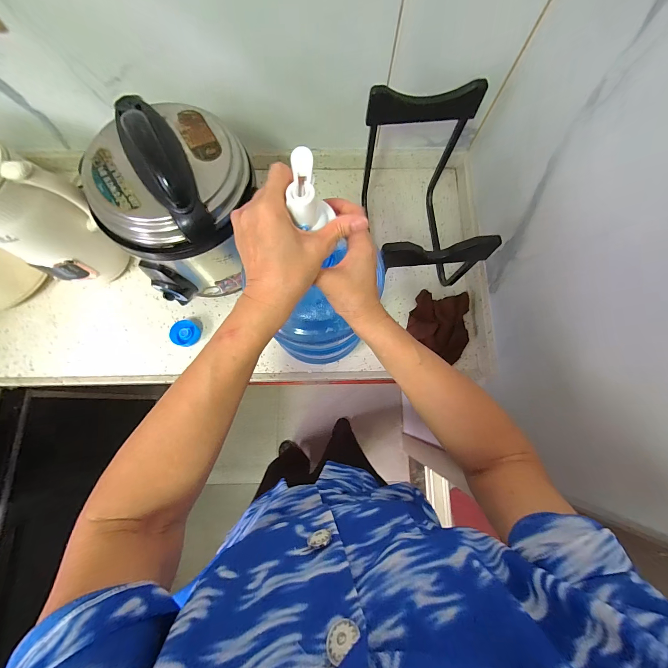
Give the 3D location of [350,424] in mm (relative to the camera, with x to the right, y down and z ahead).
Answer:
(75, 417, 1356)

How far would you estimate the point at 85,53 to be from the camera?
54.4 cm

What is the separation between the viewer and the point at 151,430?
24.1 centimetres

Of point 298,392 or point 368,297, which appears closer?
point 368,297

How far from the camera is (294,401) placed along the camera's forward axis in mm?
1351

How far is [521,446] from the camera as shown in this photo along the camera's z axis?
12.50 inches

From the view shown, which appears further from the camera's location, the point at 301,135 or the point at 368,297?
the point at 301,135

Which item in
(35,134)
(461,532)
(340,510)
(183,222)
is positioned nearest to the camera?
(461,532)

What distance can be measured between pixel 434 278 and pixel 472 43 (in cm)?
41.2

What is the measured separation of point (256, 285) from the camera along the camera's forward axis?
0.882ft

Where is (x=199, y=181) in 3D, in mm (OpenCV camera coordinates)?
(-201, -228, 440)

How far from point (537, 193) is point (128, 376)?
0.857 m

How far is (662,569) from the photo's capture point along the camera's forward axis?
295mm

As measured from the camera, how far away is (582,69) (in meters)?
0.401

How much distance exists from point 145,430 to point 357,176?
0.730m

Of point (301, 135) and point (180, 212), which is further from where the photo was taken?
point (301, 135)

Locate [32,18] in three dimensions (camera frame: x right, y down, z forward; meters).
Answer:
(-0.493, -0.516, 0.479)

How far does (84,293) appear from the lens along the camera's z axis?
0.671 meters

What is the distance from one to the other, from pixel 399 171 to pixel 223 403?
734 mm

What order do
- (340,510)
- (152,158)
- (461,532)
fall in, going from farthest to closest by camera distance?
(152,158), (340,510), (461,532)

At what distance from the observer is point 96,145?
1.496 ft

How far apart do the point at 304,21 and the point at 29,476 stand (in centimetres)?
115.4

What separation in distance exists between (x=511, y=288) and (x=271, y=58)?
2.189ft
